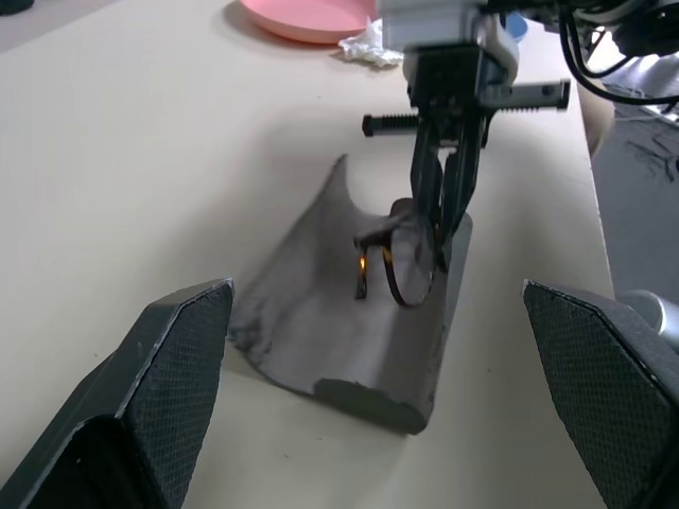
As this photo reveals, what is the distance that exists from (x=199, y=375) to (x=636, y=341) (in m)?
0.08

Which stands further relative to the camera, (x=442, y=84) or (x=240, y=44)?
(x=240, y=44)

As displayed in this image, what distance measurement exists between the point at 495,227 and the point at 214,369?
0.28m

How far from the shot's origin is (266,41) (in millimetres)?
501

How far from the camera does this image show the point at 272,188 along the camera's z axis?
316 millimetres

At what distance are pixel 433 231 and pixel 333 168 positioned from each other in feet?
0.43

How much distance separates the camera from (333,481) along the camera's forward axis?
7.49 inches

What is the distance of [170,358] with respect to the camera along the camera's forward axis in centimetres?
6.9

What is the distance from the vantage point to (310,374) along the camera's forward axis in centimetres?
22.4

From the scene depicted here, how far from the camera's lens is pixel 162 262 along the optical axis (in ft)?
0.85

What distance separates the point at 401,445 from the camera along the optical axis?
0.20 metres

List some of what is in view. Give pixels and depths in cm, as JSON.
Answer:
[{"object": "open case", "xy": [350, 319], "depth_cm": 25.0}]

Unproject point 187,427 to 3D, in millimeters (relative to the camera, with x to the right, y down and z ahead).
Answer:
(-26, 30, 73)

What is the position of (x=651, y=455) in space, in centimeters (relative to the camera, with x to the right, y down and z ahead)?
(4.6, 2.9, 6.0)

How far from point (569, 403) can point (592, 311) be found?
2.0cm

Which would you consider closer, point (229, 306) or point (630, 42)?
point (229, 306)

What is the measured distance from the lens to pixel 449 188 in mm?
230
